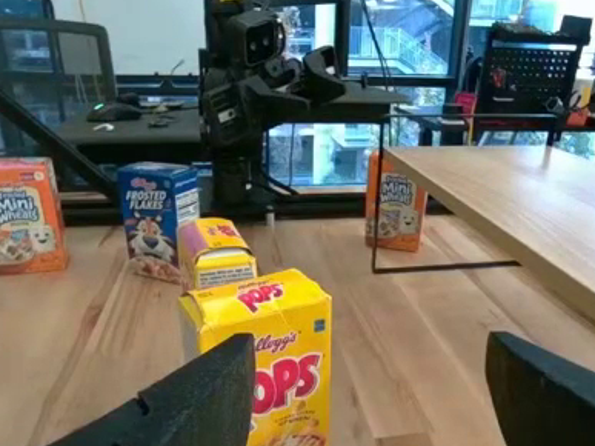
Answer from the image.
**In this wrist-cam shot, is the yellow cereal box at (x=216, y=252) right of the fingers? Return a boolean.**
false

**Advance the TCP 30 centimetres along its approach direction: would it remain short of the yellow cereal box at (x=216, y=252)? Return a boolean.**
false

